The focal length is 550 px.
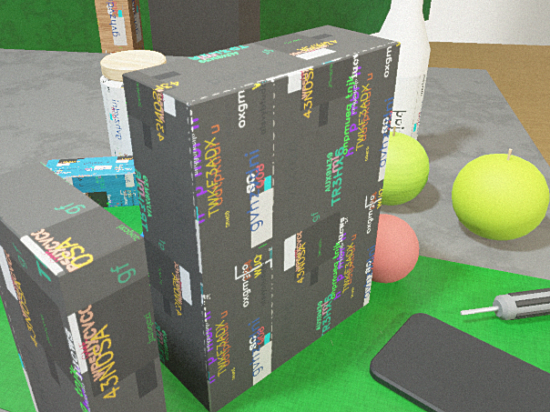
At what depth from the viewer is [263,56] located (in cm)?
30.4

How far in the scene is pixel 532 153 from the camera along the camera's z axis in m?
0.68

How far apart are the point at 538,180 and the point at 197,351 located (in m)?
0.33

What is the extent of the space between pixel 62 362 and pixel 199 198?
0.322ft

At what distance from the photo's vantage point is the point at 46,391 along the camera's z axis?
0.30 meters

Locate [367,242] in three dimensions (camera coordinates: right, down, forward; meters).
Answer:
(0.067, 0.026, 0.402)

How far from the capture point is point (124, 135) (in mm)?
572

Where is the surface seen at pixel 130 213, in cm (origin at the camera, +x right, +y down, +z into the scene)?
(-14.7, 0.7, 55.3)

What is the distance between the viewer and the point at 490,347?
0.39 meters

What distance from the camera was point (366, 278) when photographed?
423mm

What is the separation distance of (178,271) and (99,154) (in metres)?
0.41

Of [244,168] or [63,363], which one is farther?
[244,168]

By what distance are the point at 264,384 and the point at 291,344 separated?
0.03 meters

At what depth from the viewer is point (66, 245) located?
222mm

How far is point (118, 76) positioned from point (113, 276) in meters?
0.36

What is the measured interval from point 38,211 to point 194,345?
0.436 feet

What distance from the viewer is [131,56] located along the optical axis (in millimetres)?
568

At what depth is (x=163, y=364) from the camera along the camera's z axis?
0.38m

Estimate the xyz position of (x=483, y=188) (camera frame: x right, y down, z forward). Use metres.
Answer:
(0.182, -0.015, 0.483)
